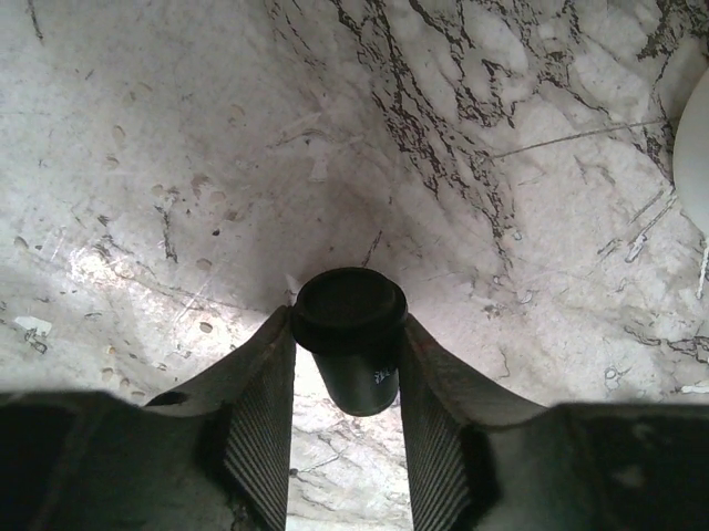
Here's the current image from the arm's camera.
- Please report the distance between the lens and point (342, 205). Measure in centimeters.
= 14.2
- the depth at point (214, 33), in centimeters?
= 12.1
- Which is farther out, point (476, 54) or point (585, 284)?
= point (585, 284)
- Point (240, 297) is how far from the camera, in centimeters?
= 14.9
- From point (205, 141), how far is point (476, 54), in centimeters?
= 8.6
